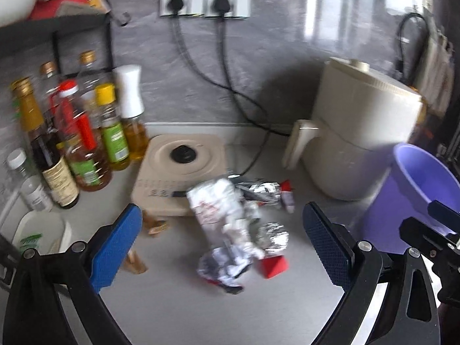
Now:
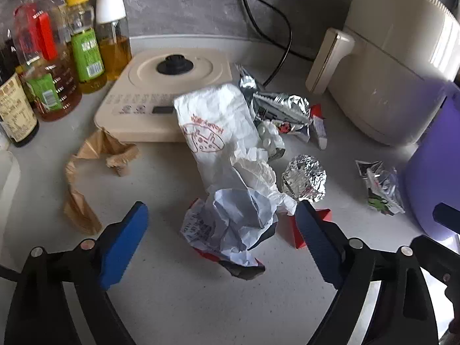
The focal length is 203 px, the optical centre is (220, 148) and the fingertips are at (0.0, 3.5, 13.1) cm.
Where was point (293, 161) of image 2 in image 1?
[263, 227]
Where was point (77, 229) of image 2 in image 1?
[128, 270]
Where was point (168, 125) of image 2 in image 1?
[184, 206]
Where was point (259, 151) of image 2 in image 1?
[242, 221]
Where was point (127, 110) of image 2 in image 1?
[154, 194]
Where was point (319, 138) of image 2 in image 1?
[287, 206]
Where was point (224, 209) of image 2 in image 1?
[219, 257]
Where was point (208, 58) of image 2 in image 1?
[208, 147]
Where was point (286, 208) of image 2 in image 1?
[256, 255]
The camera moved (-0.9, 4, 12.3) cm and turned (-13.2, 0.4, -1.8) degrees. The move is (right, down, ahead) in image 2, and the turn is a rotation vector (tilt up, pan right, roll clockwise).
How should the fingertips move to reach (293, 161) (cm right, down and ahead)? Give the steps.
Match in image 1: (263, 227)
Lens distortion: small
Without the rotation = (263, 227) rotated by (13.2, -0.4, 1.8) degrees = (257, 178)
Parallax in x = 257 - 293 = -36 px
Pixels from centre = 257 - 220 = 37 px
Depth = (focal length * move right - pixels from centre * move ahead) / parallax = (203 * (-0.9) - 37 * 12.3) / (-36) = (-182.7 - 455.1) / (-36) = -637.8 / (-36) = 17.7 cm
Right of the camera ~ 6.7 cm
Down from the camera ~ 1.2 cm
From the fingertips = (right, down, depth) - fingertips = (6.7, 1.2, 17.7) - (0.0, 3.5, 13.1) = (6.7, -2.3, 4.6) cm
Would closing now pinch that exact spot? no
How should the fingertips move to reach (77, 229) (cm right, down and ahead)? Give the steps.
Match in image 1: (128, 270)
Lens distortion: too large to triangulate
Depth ~ 14.2 cm
Right of the camera ~ -13.2 cm
Down from the camera ~ 7.4 cm
From the fingertips = (right, down, depth) - fingertips = (-13.2, 7.4, 14.2) - (0.0, 3.5, 13.1) = (-13.2, 3.9, 1.1) cm
Would closing now pinch that exact spot? no
